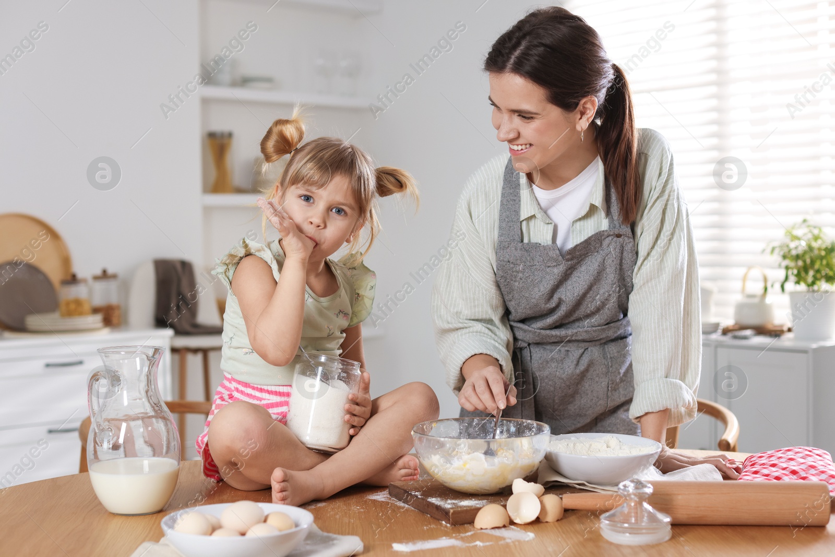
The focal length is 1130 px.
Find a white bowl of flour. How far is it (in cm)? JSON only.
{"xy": [600, 456], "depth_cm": 177.6}
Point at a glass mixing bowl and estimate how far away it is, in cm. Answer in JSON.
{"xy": [470, 449], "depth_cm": 176.8}
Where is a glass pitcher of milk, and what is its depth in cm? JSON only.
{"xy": [130, 433], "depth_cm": 176.4}
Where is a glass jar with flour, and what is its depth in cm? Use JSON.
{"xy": [322, 401], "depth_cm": 187.6}
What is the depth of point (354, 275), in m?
2.398
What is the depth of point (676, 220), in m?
2.279
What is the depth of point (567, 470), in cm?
182.2
